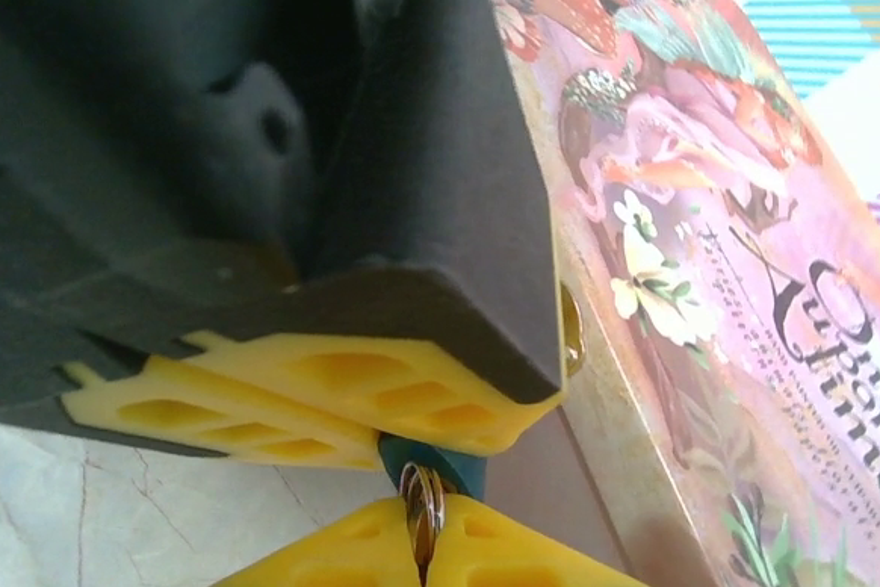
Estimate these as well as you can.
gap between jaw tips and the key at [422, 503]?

The key at [422, 503] is located 0.5 inches from the end effector's fingertips.

